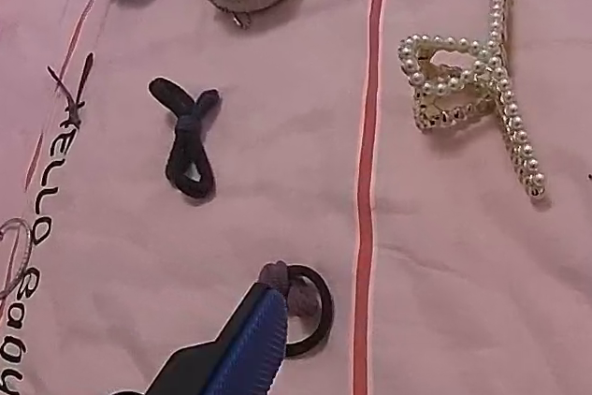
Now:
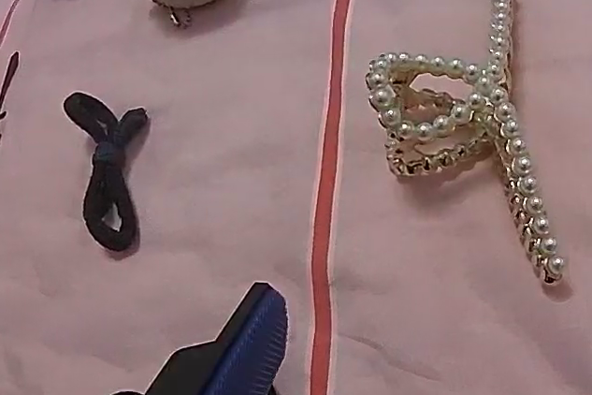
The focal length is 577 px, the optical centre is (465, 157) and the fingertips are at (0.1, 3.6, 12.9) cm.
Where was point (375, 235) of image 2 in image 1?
[405, 172]
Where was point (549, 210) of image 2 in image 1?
[537, 152]
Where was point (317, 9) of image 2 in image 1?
[356, 10]
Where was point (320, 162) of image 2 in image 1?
[362, 121]
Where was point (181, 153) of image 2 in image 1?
[249, 122]
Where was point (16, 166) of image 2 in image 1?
[96, 144]
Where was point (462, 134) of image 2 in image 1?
[470, 95]
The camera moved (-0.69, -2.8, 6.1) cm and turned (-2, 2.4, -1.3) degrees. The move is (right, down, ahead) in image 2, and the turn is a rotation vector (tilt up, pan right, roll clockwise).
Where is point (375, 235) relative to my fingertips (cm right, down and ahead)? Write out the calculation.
Same point in image 1: (405, 172)
Lens distortion: small
Without the rotation = (405, 172) rotated by (2, -2.4, 1.3) degrees = (380, 150)
Disparity in y = 150 - 235 = -85 px
Pixels from centre = 150 - 157 = -7 px
Depth = (focal length × move down - pixels from centre × move ahead) / disparity = (577 × (-2.8) - (-7) × 6.1) / (-85) = (-1615.6 - (-42.7)) / (-85) = -1572.9 / (-85) = 18.5 cm
Right of the camera = (x - centre x) × depth / focal length = (375 - 465) × 18.5 / 577 = -2.9 cm
Down from the camera = (y - centre y) × depth / focal length = (235 - 157) × 18.5 / 577 = 2.5 cm
From the fingertips = (right, down, depth) - fingertips = (-2.9, 2.5, 18.5) - (0.1, 3.6, 12.9) = (-3.0, -1.1, 5.6) cm
Would closing now pinch that exact spot? no
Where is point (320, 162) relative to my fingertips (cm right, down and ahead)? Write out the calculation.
Same point in image 1: (362, 121)
Lens distortion: small
Without the rotation = (362, 121) rotated by (2, -2.4, 1.3) degrees = (338, 98)
Disparity in y = 98 - 162 = -64 px
Pixels from centre = 98 - 157 = -59 px
Depth = (focal length × move down - pixels from centre × move ahead) / disparity = (577 × (-2.8) - (-59) × 6.1) / (-64) = (-1615.6 - (-359.9)) / (-64) = -1255.7 / (-64) = 19.6 cm
Right of the camera ≈ -5.1 cm
Down from the camera ≈ 0.2 cm
From the fingertips = (right, down, depth) - fingertips = (-5.1, 0.2, 19.6) - (0.1, 3.6, 12.9) = (-5.2, -3.4, 6.7) cm
Would closing now pinch that exact spot? no
